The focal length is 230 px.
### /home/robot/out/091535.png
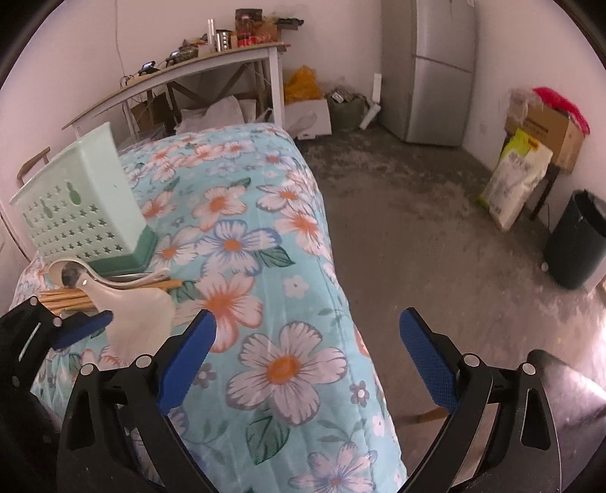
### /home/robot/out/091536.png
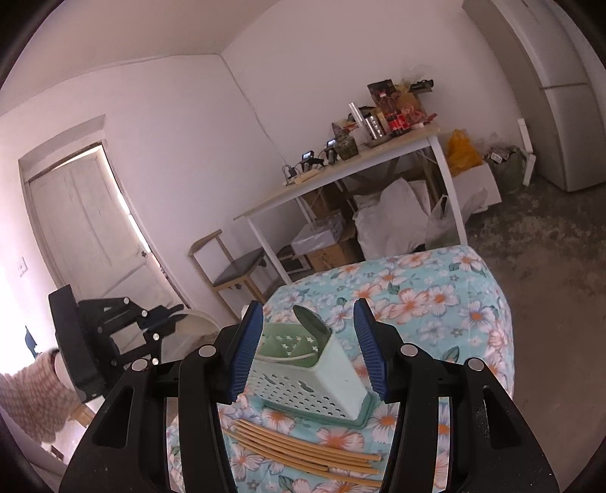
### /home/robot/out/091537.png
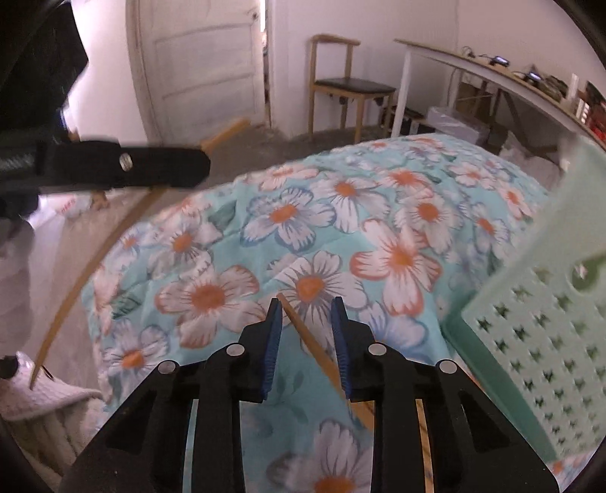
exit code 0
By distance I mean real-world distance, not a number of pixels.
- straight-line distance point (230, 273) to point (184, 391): 9.1 cm
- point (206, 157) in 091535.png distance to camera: 30.2 cm
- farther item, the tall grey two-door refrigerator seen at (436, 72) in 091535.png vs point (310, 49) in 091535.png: point (310, 49) in 091535.png
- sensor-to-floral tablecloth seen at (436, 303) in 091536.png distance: 31.9 cm
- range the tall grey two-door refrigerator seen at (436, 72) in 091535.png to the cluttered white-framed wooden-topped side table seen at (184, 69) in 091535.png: 158.0 cm
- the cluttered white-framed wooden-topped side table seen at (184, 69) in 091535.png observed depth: 58.2 cm
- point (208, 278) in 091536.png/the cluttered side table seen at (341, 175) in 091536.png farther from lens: point (208, 278) in 091536.png
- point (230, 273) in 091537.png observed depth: 14.3 cm
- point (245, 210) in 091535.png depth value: 21.9 cm
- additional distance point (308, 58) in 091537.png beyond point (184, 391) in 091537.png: 93.6 cm
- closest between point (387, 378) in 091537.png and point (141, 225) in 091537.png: point (387, 378) in 091537.png
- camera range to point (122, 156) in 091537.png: 6.0 cm
